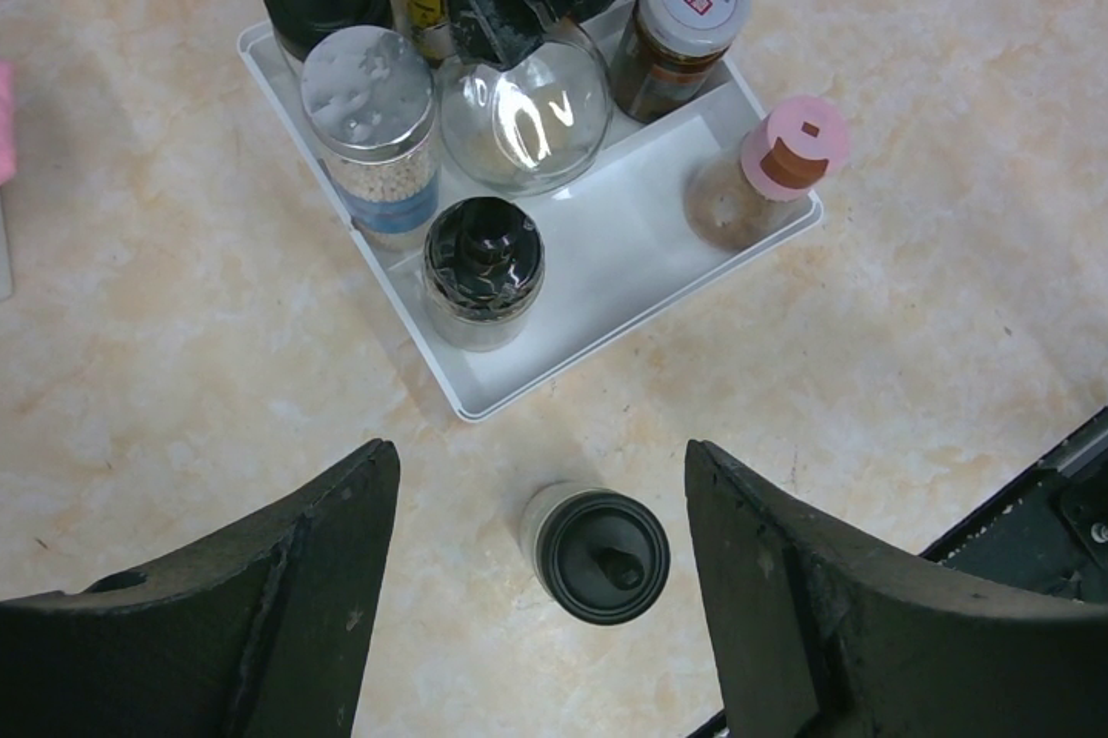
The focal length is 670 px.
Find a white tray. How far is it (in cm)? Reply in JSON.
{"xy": [630, 260], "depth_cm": 44.9}
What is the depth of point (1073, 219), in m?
0.497
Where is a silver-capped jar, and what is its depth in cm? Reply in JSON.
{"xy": [367, 77], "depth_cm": 28.3}
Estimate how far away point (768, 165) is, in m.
0.359
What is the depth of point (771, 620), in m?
0.095
